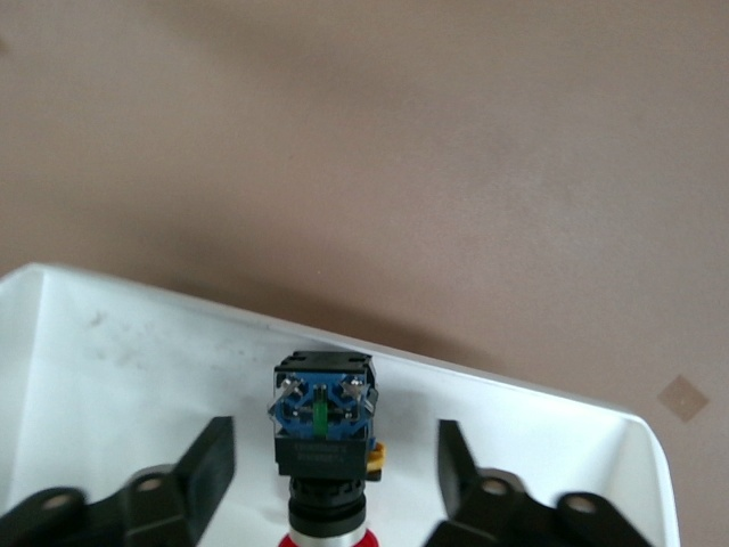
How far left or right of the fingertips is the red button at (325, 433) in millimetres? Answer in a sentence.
Centering the tool tip on the red button at (325, 433) calls for a sideways translation of 5 mm to the left.
